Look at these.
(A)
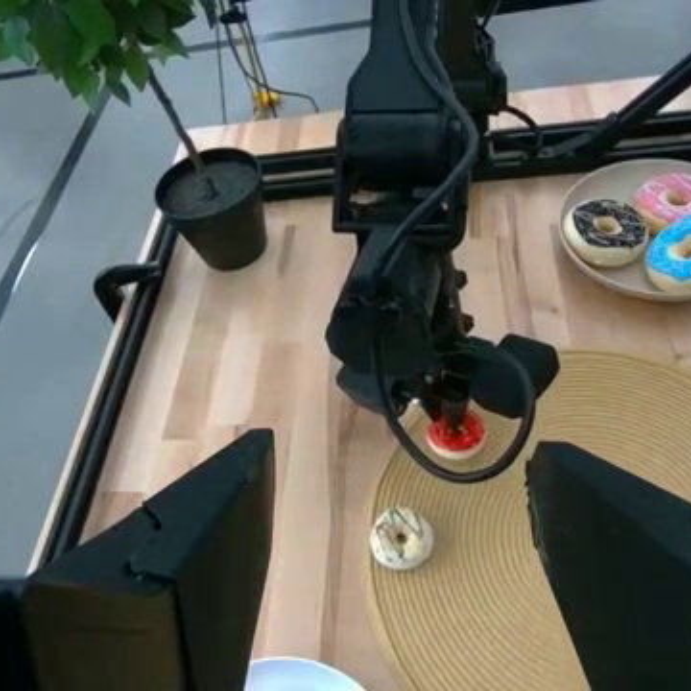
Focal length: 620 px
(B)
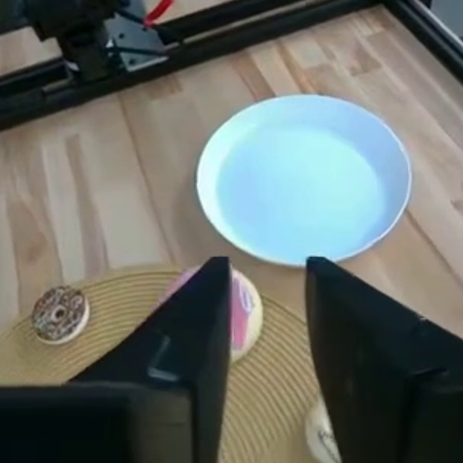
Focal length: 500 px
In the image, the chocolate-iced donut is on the left.
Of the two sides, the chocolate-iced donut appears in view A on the right.
